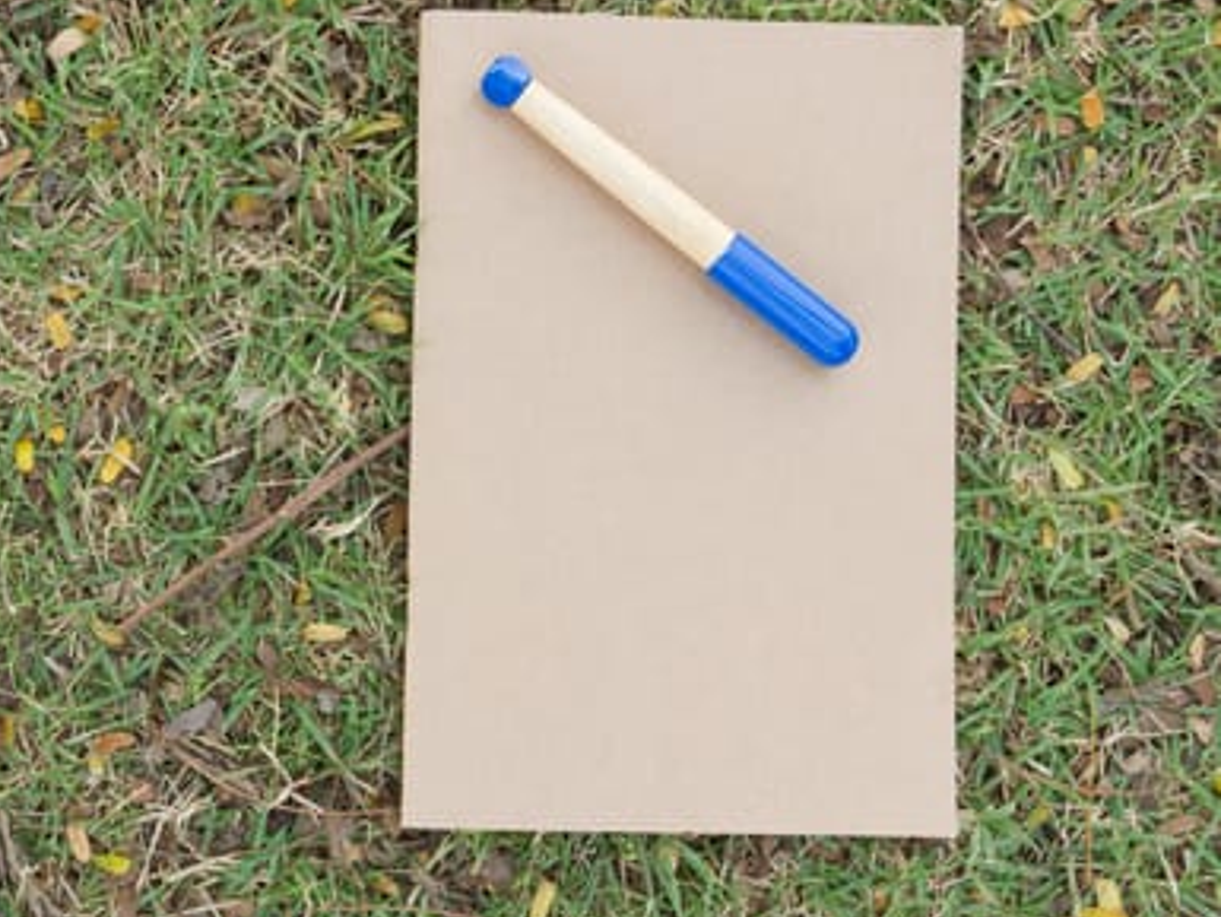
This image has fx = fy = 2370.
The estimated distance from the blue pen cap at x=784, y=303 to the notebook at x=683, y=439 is 5.0 cm.
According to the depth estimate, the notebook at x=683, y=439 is 69.0 cm from the camera.
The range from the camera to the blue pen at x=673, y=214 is 67.5 cm.
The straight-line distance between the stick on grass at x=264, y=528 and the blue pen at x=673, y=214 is 14.8 cm.
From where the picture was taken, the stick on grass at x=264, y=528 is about 68.8 cm away.
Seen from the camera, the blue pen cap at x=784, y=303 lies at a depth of 67.6 cm.
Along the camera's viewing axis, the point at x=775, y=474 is 69.2 cm out.
